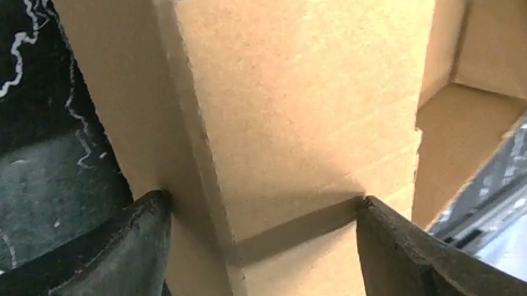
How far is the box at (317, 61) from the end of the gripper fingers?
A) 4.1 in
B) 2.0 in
B)
